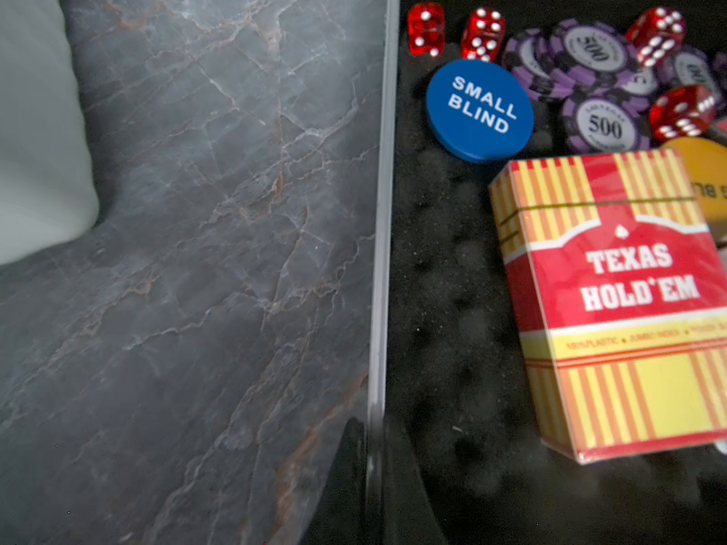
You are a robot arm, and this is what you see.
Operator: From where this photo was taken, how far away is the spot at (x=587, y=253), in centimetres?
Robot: 9.6 cm
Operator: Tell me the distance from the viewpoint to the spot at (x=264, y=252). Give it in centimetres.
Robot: 13.4 cm
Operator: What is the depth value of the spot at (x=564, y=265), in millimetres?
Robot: 95 mm
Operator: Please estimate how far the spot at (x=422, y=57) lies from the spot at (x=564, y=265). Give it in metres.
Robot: 0.106 m
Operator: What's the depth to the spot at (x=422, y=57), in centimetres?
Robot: 13.7 cm
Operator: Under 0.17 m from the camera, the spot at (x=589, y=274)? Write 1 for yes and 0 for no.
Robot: 1
